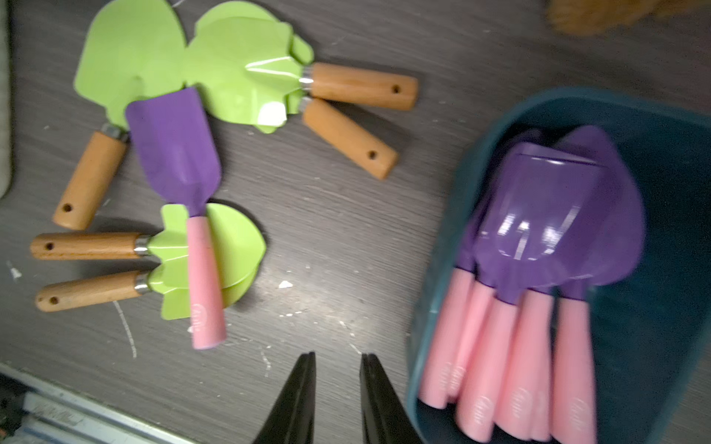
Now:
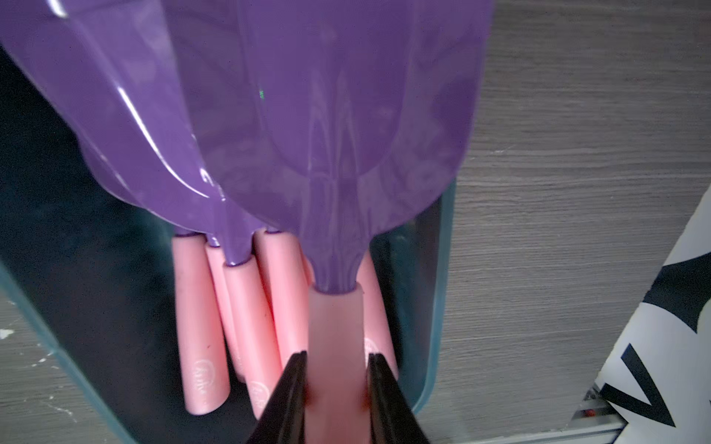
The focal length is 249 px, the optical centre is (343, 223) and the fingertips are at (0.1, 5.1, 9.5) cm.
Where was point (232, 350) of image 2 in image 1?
[453, 366]
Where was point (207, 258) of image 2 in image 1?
[470, 291]
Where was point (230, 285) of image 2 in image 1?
[493, 316]
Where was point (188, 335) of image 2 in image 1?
[444, 340]
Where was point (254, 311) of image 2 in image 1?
[504, 343]
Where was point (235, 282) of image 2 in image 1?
[500, 314]
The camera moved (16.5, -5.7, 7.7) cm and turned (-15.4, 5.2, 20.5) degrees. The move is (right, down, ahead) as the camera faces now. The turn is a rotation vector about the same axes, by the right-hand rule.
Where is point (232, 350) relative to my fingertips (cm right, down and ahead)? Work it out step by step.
Same point in image 1: (453, 366)
Lens distortion: small
With the camera's turn undone = (453, 366) rotated by (15.4, -5.2, -20.5) degrees = (446, 248)
Shift in x = 446 − 232 = 214 px
Pixels from centre = 446 − 343 = 103 px
Depth = (focal length × move right − pixels from centre × move ahead) / shift = (249 × 16.5 − 103 × 7.7) / 214 = (4108.5 − 793.1) / 214 = 3315.4 / 214 = 15.5 cm
Right of the camera ≈ -6.9 cm
Down from the camera ≈ 7.3 cm
Offset = (right, down, depth) − fingertips = (-6.9, 7.3, 15.5) − (0.1, 5.1, 9.5) = (-7.0, 2.2, 6.0) cm
Would closing now pinch that exact spot? no
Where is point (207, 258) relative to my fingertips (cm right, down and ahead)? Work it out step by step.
Same point in image 1: (470, 291)
Lens distortion: small
With the camera's turn undone = (470, 291) rotated by (15.4, -5.2, -20.5) degrees = (445, 181)
Shift in x = 445 − 207 = 238 px
Pixels from centre = 445 − 343 = 102 px
Depth = (focal length × move right − pixels from centre × move ahead) / shift = (249 × 16.5 − 102 × 7.7) / 238 = (4108.5 − 785.4) / 238 = 3323.1 / 238 = 14.0 cm
Right of the camera ≈ -7.7 cm
Down from the camera ≈ 1.8 cm
Offset = (right, down, depth) − fingertips = (-7.7, 1.8, 14.0) − (0.1, 5.1, 9.5) = (-7.8, -3.3, 4.5) cm
Would closing now pinch that exact spot? no
